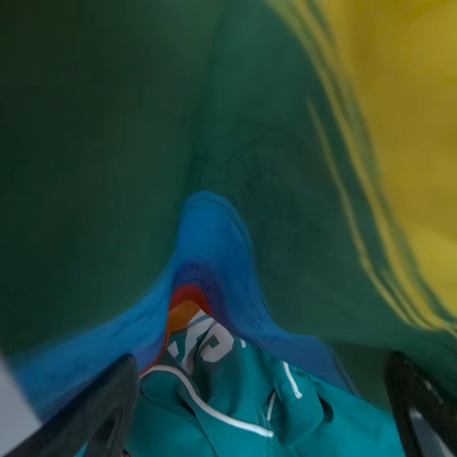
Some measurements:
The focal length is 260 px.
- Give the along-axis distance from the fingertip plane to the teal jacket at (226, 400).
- 0.067 m
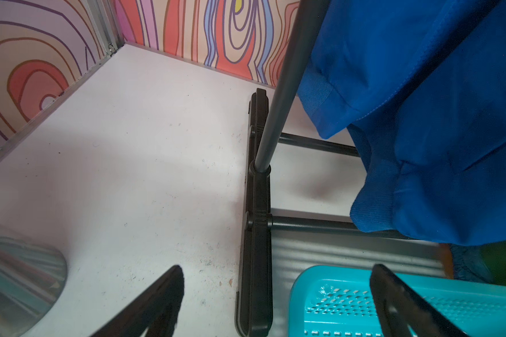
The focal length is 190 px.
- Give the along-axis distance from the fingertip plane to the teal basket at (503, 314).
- 0.071 m
